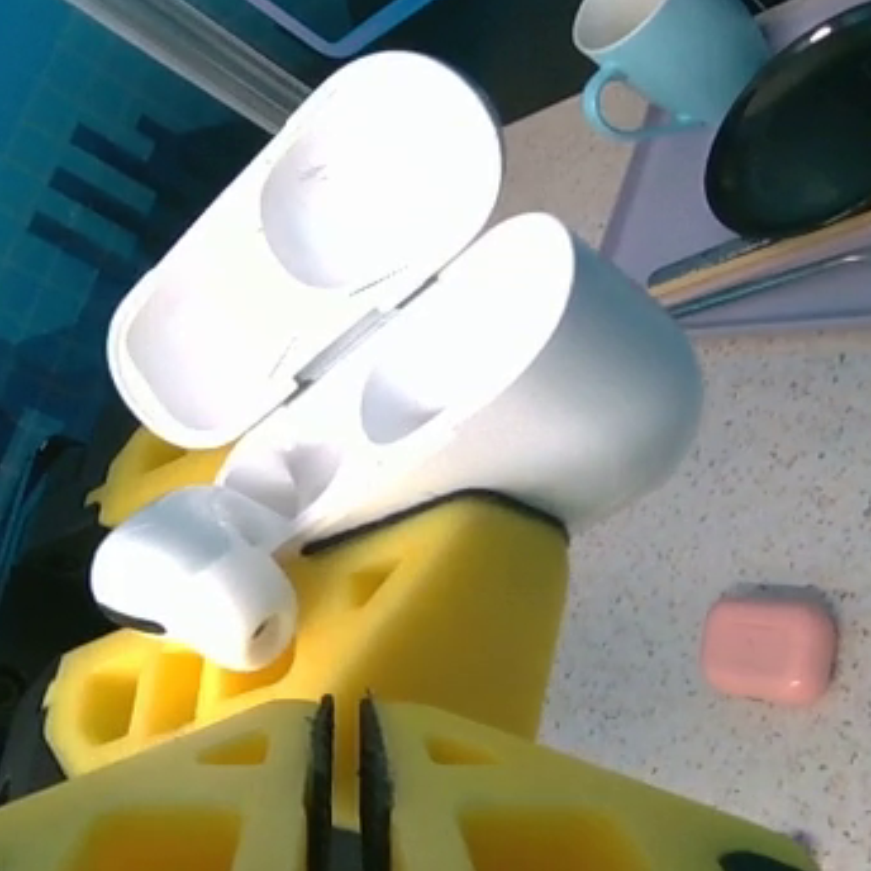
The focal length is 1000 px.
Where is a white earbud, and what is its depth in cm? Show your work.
Location: (188, 573)
Edge pixels: (115, 532), (295, 606)
Size in the image = sqrt((295 - 115)**2 + (606 - 532)**2) = 195 px
Physical size ~ 2.1 cm
Distance from the camera = focal length * physical size / size in the image = 1000 * 2.1 / 195 = 10.8 cm
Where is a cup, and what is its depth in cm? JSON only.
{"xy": [662, 26], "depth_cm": 56.2}
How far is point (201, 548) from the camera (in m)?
0.100
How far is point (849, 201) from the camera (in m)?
0.501
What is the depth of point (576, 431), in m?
0.094
